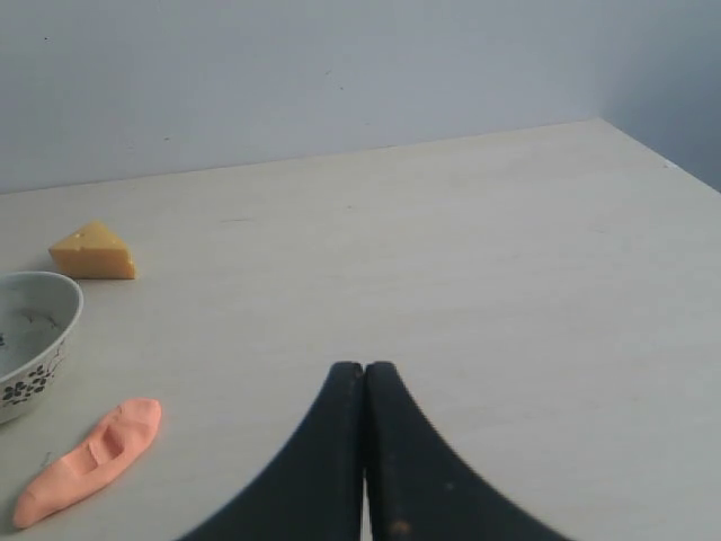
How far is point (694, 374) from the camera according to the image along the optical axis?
1.162 feet

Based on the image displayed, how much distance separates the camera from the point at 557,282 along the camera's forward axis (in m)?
0.441

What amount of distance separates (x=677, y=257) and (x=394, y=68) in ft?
1.154

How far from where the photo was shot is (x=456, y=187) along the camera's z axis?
0.587m

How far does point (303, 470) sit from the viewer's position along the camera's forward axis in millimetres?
76

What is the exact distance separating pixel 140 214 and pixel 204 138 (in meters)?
0.124

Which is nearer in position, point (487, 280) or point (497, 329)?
point (497, 329)

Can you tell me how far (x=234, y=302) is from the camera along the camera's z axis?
44.6 cm

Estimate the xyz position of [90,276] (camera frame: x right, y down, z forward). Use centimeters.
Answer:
(-23.2, 2.5, 48.4)

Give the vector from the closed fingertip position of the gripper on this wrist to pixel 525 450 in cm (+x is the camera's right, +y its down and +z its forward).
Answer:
(9.2, 8.0, 19.6)

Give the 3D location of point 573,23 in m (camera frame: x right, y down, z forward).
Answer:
(0.243, -0.255, 0.634)

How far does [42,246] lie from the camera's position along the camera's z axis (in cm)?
53.8

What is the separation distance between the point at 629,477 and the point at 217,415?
238mm

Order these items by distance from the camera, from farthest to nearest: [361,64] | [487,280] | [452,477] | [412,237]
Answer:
[361,64], [412,237], [487,280], [452,477]

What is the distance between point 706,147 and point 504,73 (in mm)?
325

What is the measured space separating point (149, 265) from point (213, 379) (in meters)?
0.168

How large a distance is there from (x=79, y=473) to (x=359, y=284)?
23.3 cm

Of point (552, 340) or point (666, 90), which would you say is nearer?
point (552, 340)

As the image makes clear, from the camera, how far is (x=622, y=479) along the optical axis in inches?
11.68

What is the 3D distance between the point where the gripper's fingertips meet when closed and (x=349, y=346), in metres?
0.278

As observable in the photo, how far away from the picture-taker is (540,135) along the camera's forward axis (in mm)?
687

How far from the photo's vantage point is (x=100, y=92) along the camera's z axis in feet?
1.975

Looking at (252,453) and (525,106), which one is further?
(525,106)

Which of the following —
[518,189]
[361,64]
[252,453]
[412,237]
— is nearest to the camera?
[252,453]

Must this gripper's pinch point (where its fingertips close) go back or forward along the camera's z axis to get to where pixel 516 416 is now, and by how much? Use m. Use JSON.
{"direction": "forward", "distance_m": 0.215}

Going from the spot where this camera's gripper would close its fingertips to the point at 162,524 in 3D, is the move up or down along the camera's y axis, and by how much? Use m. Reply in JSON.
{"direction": "down", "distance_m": 0.110}

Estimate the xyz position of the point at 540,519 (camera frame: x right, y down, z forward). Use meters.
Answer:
(0.091, 0.136, 0.282)
